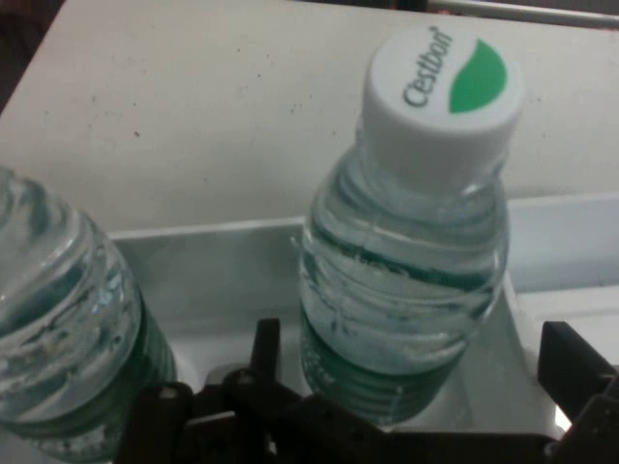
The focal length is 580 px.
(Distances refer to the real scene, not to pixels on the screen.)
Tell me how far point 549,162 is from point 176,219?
21.9cm

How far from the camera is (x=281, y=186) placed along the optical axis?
33.2 cm

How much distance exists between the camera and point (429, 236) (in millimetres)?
153

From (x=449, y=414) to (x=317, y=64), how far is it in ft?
0.758

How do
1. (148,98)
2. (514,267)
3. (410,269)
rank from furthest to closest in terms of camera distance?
(148,98), (514,267), (410,269)

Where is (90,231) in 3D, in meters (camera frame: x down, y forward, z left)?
(0.000, 0.167, 0.062)

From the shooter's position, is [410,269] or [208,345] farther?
[208,345]

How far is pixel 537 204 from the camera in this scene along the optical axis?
10.70 inches

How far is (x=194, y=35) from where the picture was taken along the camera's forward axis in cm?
39.8

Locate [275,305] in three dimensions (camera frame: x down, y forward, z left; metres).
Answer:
(0.038, 0.294, 0.018)

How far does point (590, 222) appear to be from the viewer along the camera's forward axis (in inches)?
10.96

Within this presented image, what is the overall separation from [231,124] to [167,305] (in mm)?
128

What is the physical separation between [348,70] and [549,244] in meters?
0.170

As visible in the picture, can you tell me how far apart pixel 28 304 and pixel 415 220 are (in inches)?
3.96

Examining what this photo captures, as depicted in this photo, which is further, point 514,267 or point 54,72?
point 54,72

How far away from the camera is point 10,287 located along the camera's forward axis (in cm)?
14.4

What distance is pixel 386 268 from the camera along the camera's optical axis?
0.161 m

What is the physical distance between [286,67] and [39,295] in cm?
26.7

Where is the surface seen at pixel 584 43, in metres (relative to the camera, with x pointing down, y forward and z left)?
(-0.131, 0.410, -0.190)

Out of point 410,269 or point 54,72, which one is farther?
point 54,72

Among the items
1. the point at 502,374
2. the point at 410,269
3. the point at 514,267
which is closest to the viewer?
the point at 410,269

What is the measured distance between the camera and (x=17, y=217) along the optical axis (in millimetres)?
142

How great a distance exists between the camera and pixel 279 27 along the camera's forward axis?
1.317 ft
